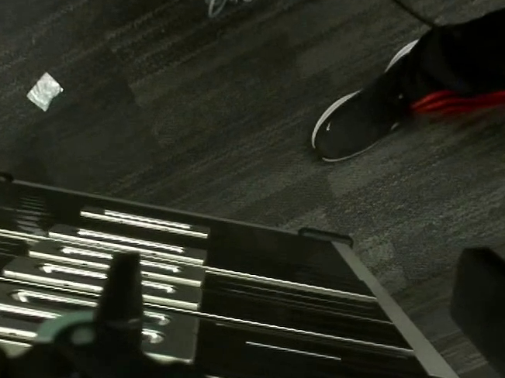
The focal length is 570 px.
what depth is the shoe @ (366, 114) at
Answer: About 118.4cm from the camera.
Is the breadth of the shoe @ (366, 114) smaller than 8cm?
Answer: no
